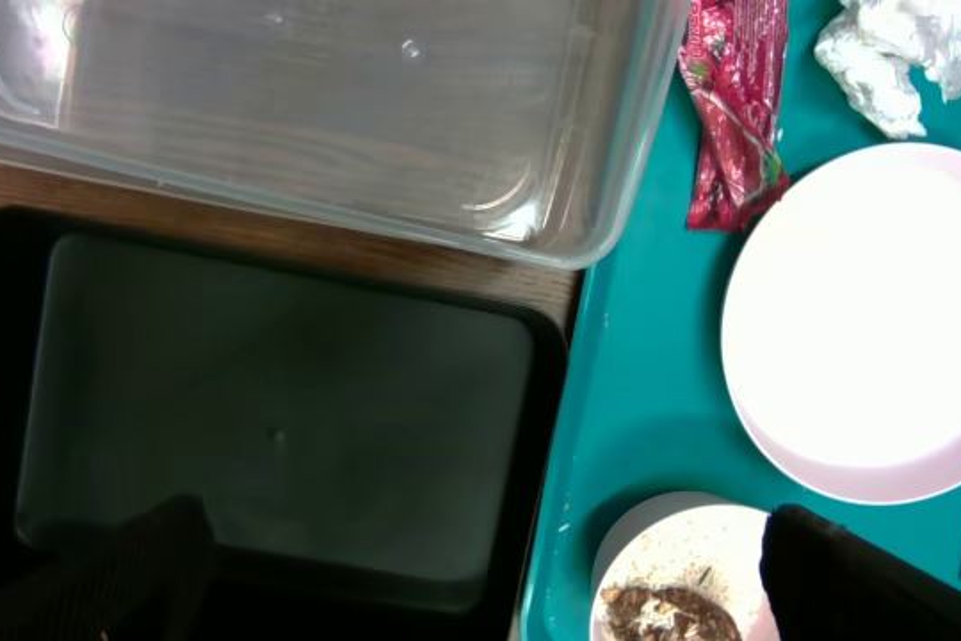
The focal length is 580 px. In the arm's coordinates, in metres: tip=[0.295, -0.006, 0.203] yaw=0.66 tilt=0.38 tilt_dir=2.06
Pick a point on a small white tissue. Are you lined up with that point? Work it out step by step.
Small white tissue: pixel (888, 34)
Where the gripper would land: (459, 354)
Offset right in the picture ~ 0.200 m
Offset up in the picture ~ 0.157 m
Picture right, in the arm's axes = (cos(yaw), sin(yaw)) = (cos(0.66), sin(0.66)) = (0.790, 0.613)
Picture up, in the arm's axes = (-sin(yaw), cos(yaw)) = (-0.613, 0.790)
Move = offset right * picture right + offset up * picture up = 0.200 * (0.790, 0.613) + 0.157 * (-0.613, 0.790) = (0.062, 0.247) m
Goal = tip + move = (0.295, -0.006) + (0.062, 0.247) = (0.357, 0.241) m
Distance to move = sqrt(0.062**2 + 0.247**2) = 0.255 m
Lined up (within 0.02 m)? 0.255 >= 0.02, so no
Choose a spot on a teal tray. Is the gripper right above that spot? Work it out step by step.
Teal tray: pixel (652, 438)
Where the gripper would land: (459, 354)
Offset right in the picture ~ 0.105 m
Offset up in the picture ~ -0.046 m
Picture right, in the arm's axes = (cos(yaw), sin(yaw)) = (cos(0.66), sin(0.66)) = (0.790, 0.613)
Picture up, in the arm's axes = (-sin(yaw), cos(yaw)) = (-0.613, 0.790)
Move = offset right * picture right + offset up * picture up = 0.105 * (0.790, 0.613) + (-0.046) * (-0.613, 0.790) = (0.111, 0.028) m
Goal = tip + move = (0.295, -0.006) + (0.111, 0.028) = (0.406, 0.022) m
Distance to move = sqrt(0.111**2 + 0.028**2) = 0.114 m
Lined up (within 0.02 m)? 0.114 >= 0.02, so no
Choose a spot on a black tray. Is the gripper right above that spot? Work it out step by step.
Black tray: pixel (323, 399)
Where the gripper would land: (459, 354)
Offset right in the picture ~ -0.072 m
Offset up in the picture ~ -0.024 m
Picture right, in the arm's axes = (cos(yaw), sin(yaw)) = (cos(0.66), sin(0.66)) = (0.790, 0.613)
Picture up, in the arm's axes = (-sin(yaw), cos(yaw)) = (-0.613, 0.790)
Move = offset right * picture right + offset up * picture up = -0.072 * (0.790, 0.613) + (-0.024) * (-0.613, 0.790) = (-0.042, -0.063) m
Goal = tip + move = (0.295, -0.006) + (-0.042, -0.063) = (0.253, -0.069) m
Distance to move = sqrt((-0.042)**2 + (-0.063)**2) = 0.076 m
Lined up (within 0.02 m)? 0.076 >= 0.02, so no
